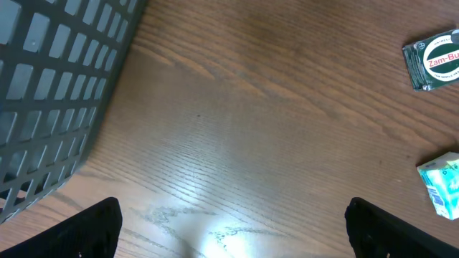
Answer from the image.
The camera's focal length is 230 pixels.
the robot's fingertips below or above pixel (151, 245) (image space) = Above
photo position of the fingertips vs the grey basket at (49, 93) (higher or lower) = Lower
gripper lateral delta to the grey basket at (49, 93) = Left by 14.9 cm
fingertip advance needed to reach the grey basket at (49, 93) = 11.2 cm
